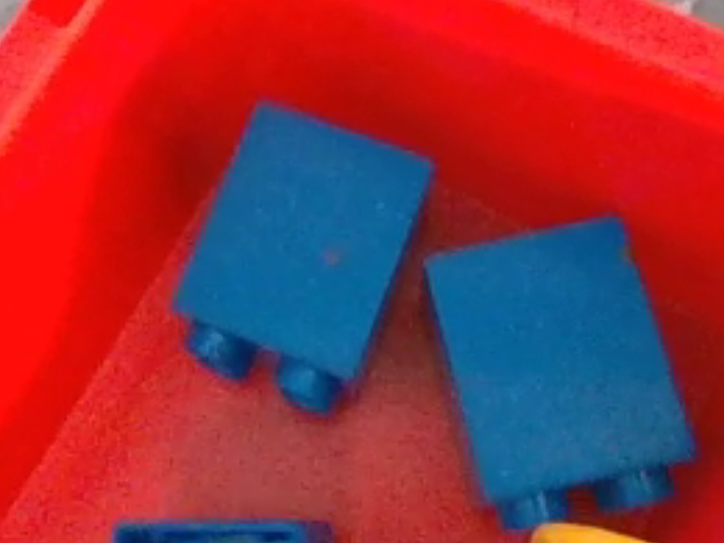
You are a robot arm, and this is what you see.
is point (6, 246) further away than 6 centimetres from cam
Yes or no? Yes
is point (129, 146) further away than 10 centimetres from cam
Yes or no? Yes
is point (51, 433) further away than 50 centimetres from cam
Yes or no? No
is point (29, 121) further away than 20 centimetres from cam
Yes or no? No
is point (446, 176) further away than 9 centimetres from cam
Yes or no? Yes
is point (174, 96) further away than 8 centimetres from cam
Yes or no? Yes
